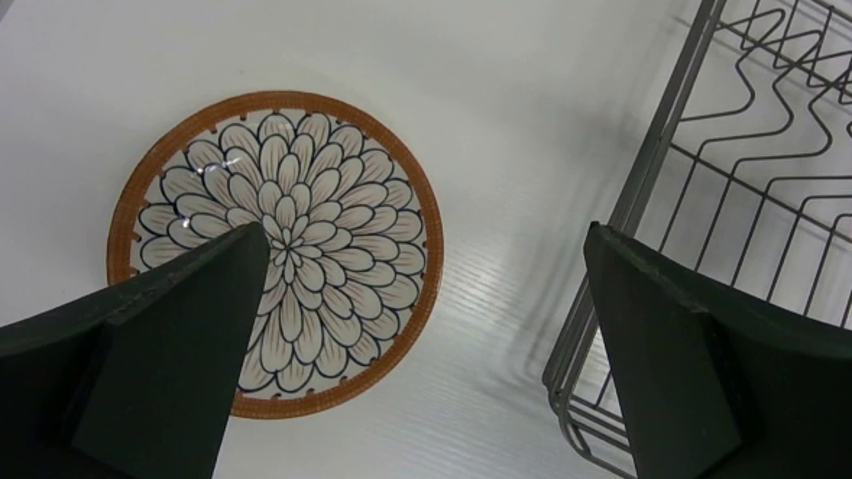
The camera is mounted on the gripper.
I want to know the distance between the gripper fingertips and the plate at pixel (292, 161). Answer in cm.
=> 25.8 cm
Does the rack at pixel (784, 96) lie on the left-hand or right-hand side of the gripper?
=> Right
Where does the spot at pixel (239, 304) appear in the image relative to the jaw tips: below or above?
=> Below
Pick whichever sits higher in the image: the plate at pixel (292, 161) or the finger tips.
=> The plate at pixel (292, 161)
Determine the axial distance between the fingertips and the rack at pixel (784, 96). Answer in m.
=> 0.254 m
